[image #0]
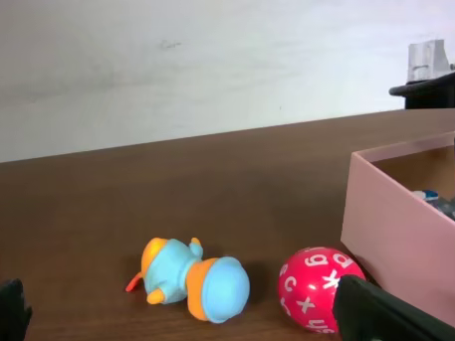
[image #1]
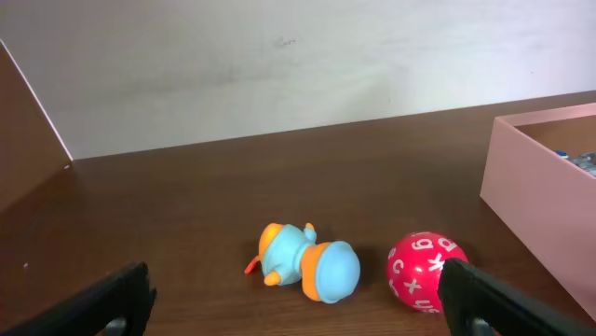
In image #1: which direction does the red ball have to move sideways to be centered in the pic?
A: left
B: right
A
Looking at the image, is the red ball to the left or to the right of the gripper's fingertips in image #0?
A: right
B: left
A
